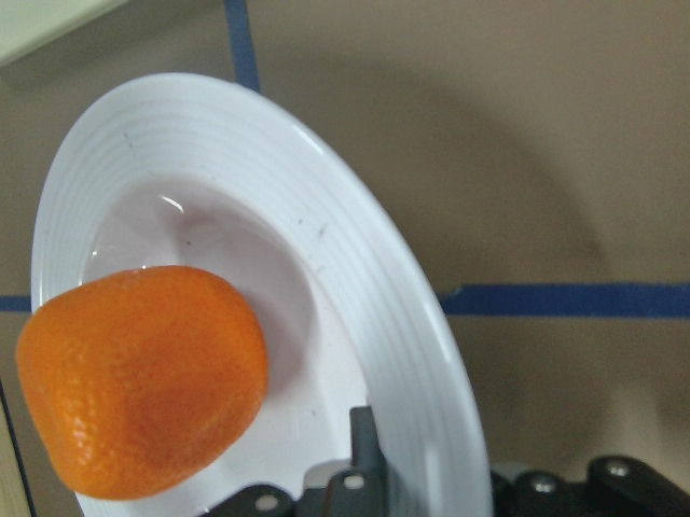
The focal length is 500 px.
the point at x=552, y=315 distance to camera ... 14.4 cm
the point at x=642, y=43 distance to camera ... 12.0 cm
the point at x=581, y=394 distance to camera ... 14.4 cm
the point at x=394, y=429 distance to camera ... 11.6 cm
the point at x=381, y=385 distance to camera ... 11.7 cm
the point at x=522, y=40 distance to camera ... 13.2 cm
